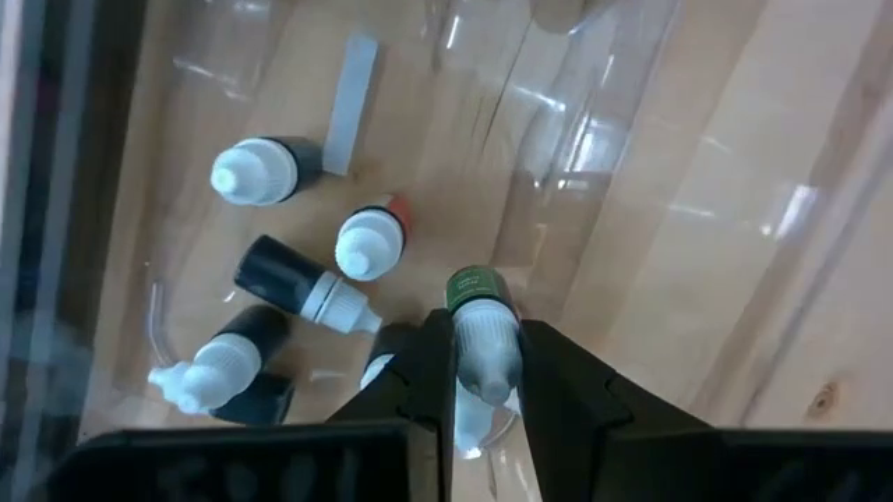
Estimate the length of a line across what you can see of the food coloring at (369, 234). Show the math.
Real size ≈ 1.8 cm
Opposite edges: (340, 227), (405, 244)
Size in the image = sqrt((405 - 340)^2 + (244 - 227)^2) = 67 px
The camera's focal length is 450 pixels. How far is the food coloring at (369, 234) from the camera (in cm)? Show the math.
Depth = focal length * real size / size in the image = 450 * 1.8 / 67 = 12.1 cm
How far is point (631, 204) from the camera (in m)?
0.16
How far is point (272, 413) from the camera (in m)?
0.16
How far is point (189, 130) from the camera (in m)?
0.15
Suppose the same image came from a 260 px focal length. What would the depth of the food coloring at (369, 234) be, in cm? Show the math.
Depth = focal length * real size / size in the image = 260 * 1.8 / 67 = 7.0 cm
